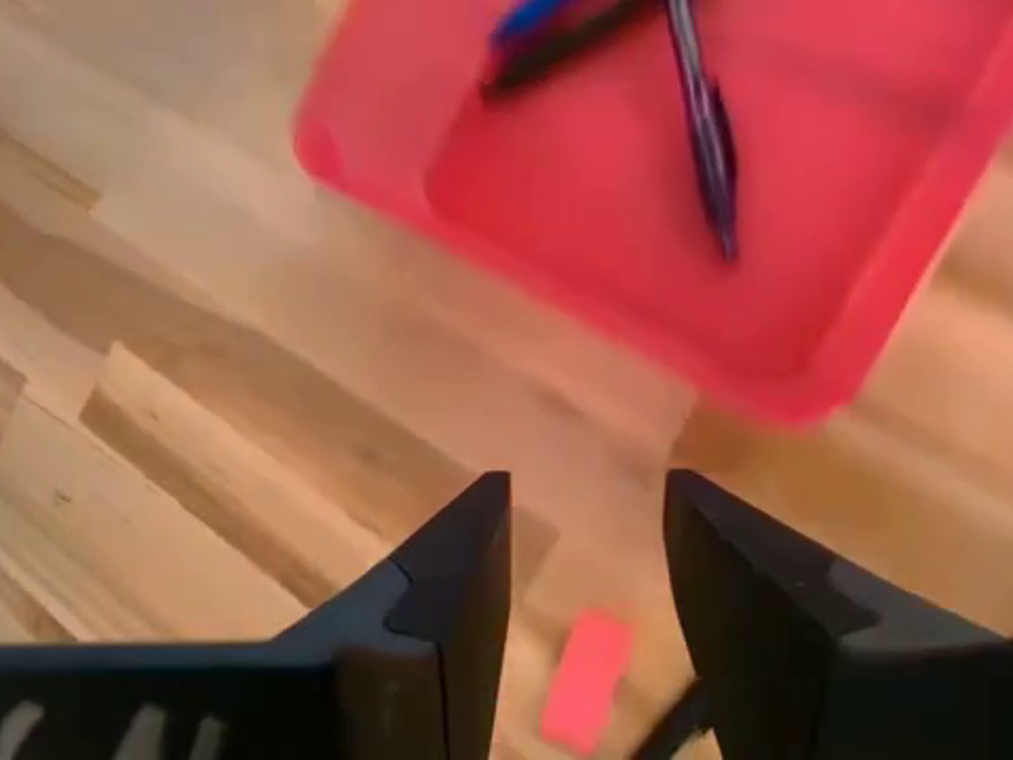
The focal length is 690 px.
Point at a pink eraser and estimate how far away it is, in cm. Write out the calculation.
Pixel: (594, 661)
Edges: (555, 671), (613, 691)
Size in the image = √((613 - 555)² + (691 - 671)²) = 61 px
True size ≈ 2.2 cm
Depth = focal length · true size / size in the image = 690 · 2.2 / 61 = 24.9 cm
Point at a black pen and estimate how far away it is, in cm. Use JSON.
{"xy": [708, 115], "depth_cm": 23.4}
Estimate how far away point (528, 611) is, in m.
0.254
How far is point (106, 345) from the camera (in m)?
0.322
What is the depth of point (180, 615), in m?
0.301
